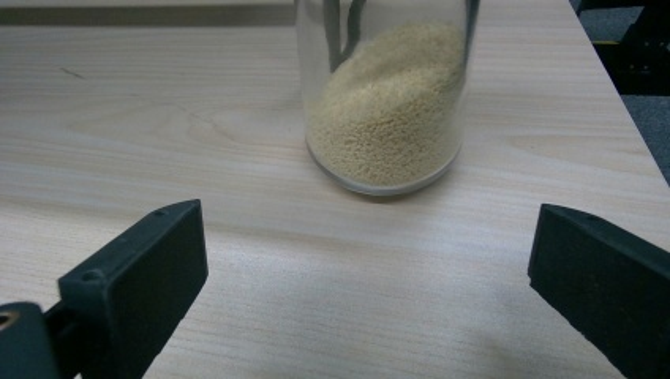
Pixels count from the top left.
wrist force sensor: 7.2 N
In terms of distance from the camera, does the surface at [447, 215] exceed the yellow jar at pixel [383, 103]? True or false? True
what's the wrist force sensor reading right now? the wrist force sensor reads 7.2 N.
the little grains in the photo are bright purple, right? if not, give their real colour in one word beige
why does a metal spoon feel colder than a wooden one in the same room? metal conducts heat away from your hand faster than wood does.
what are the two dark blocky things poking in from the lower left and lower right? they're the fingers of a gripper.
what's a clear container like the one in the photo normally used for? holding or storing things
